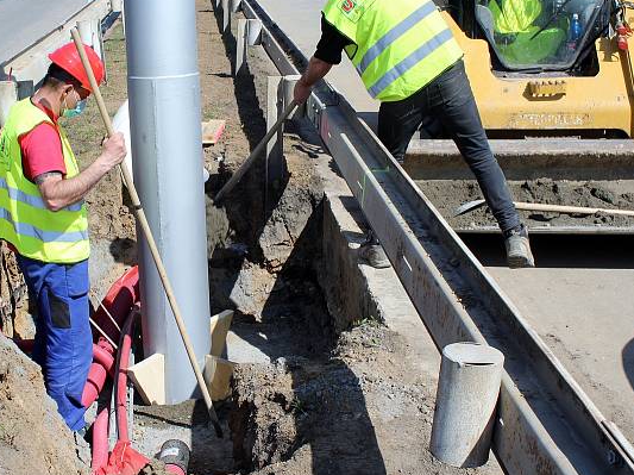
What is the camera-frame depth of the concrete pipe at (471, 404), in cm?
216.6
